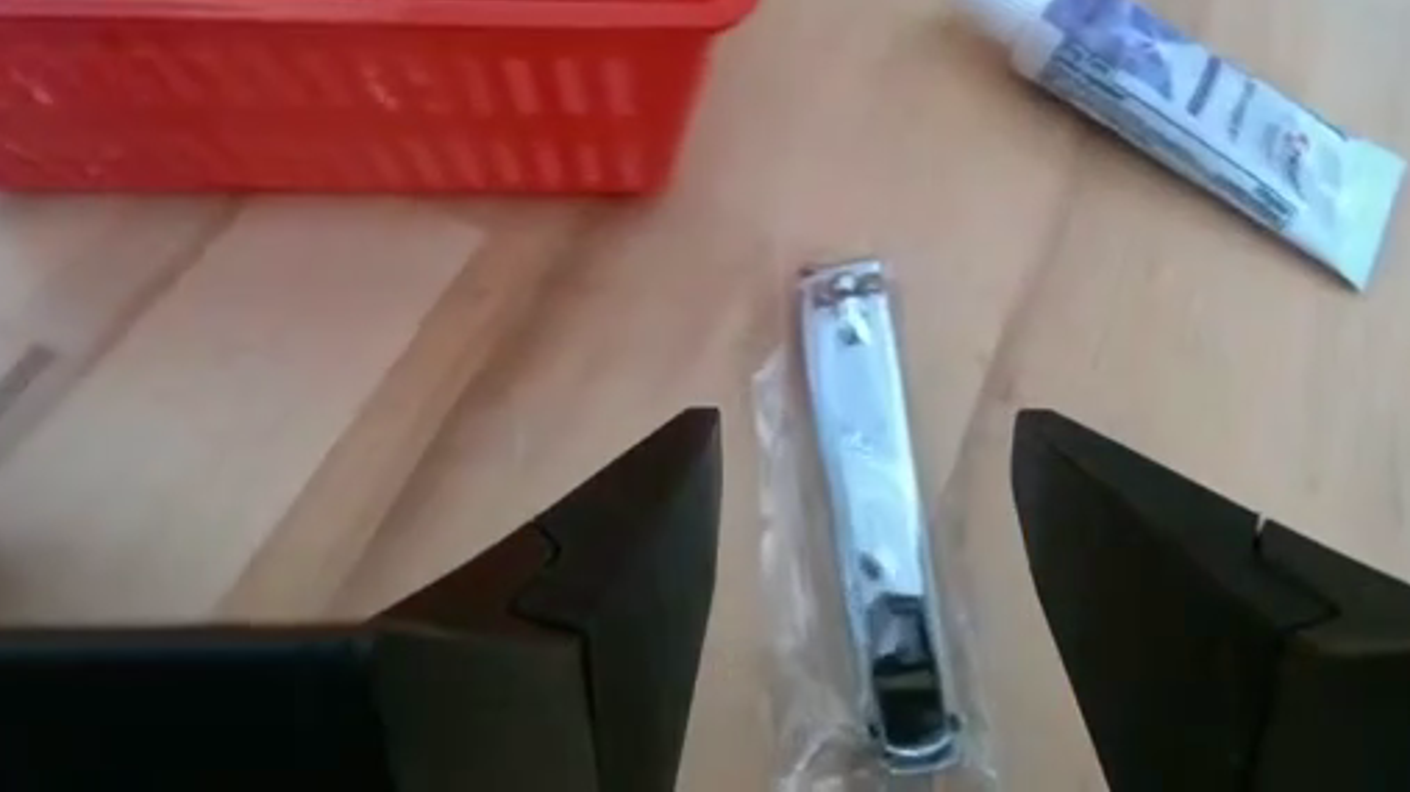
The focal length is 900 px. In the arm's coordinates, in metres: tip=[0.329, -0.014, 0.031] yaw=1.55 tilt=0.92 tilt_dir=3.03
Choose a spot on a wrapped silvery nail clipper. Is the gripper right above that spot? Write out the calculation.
Wrapped silvery nail clipper: pixel (852, 498)
Going straight down, the gripper lands at: (833, 542)
Gap right in the picture ≈ 0.003 m
Gap up in the picture ≈ 0.007 m
Picture right, in the arm's axes = (cos(yaw), sin(yaw)) = (cos(1.55), sin(1.55)) = (0.021, 1.000)
Picture up, in the arm's axes = (-sin(yaw), cos(yaw)) = (-1.000, 0.021)
Move = gap right × picture right + gap up × picture up = 0.003 × (0.021, 1.000) + 0.007 × (-1.000, 0.021) = (-0.007, 0.003) m
New position = tip + move = (0.329, -0.014) + (-0.007, 0.003) = (0.322, -0.011) m
Distance to move = √((-0.007)² + 0.003²) = 0.008 m
Lined up (within 0.02 m)? 0.008 < 0.02, so yes
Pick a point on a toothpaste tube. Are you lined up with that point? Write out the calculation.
Toothpaste tube: pixel (1180, 93)
Going straight down, the gripper lands at: (833, 542)
Gap right in the picture ≈ 0.069 m
Gap up in the picture ≈ 0.087 m
Picture right, in the arm's axes = (cos(yaw), sin(yaw)) = (cos(1.55), sin(1.55)) = (0.021, 1.000)
Picture up, in the arm's axes = (-sin(yaw), cos(yaw)) = (-1.000, 0.021)
Move = gap right × picture right + gap up × picture up = 0.069 × (0.021, 1.000) + 0.087 × (-1.000, 0.021) = (-0.086, 0.071) m
New position = tip + move = (0.329, -0.014) + (-0.086, 0.071) = (0.243, 0.057) m
Distance to move = √((-0.086)² + 0.071²) = 0.112 m
Lined up (within 0.02 m)? 0.112 ≥ 0.02, so no
